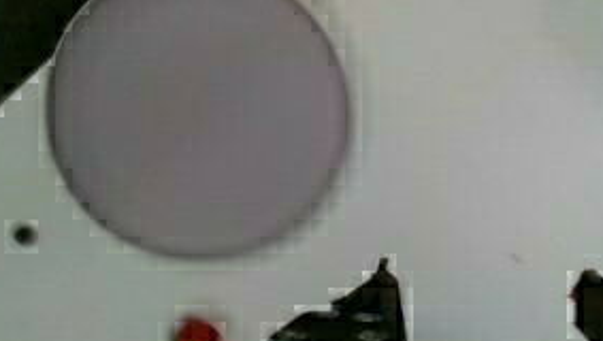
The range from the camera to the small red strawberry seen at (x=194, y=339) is 56.7 cm.
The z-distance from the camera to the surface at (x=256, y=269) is 56.5 cm.
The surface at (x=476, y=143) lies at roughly 55.9 cm from the camera.
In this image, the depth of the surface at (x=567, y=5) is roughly 55.8 cm.
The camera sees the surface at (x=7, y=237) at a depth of 57.9 cm.
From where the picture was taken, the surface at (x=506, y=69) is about 56.0 cm away.
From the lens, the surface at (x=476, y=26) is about 56.3 cm away.
